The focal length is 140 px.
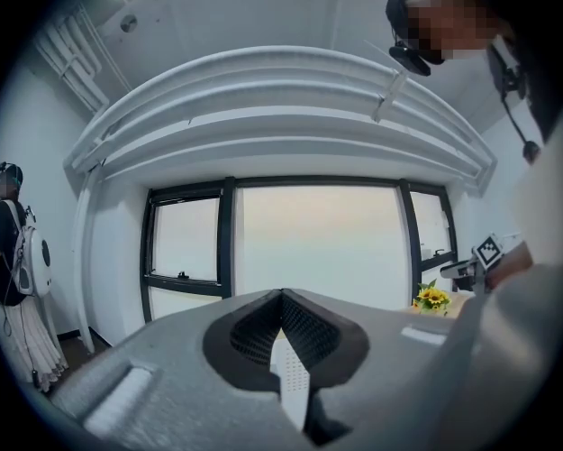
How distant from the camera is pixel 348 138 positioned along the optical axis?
0.849 meters

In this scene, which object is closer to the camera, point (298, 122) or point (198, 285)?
point (298, 122)

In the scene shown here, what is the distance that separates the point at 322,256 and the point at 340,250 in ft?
0.522

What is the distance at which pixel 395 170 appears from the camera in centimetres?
94.4

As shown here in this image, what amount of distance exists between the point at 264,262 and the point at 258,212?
0.398 m

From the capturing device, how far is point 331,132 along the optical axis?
842mm

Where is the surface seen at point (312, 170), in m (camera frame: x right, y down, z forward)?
(0.238, -0.432, 1.002)

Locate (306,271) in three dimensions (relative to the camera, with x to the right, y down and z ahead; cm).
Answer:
(19.3, 35.6, 100.2)

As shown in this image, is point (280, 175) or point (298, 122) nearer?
point (298, 122)

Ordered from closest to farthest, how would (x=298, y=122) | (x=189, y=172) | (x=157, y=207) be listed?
(x=298, y=122), (x=189, y=172), (x=157, y=207)

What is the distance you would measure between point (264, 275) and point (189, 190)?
0.966m

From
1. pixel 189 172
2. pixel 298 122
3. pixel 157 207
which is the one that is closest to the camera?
pixel 298 122

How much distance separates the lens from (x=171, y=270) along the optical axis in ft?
3.214

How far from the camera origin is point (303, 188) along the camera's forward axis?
1.128 metres

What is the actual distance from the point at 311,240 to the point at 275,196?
0.465 metres

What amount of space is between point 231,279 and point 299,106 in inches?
48.60

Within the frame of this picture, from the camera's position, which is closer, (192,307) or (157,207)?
(192,307)

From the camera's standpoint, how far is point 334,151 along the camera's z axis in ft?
2.675

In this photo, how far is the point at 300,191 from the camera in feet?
3.678

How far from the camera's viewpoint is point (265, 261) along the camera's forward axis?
102.0 centimetres

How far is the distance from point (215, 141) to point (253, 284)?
3.632 feet

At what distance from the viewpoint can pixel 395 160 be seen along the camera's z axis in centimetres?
81.9

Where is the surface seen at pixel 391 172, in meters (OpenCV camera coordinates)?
(0.983, -0.473, 0.979)
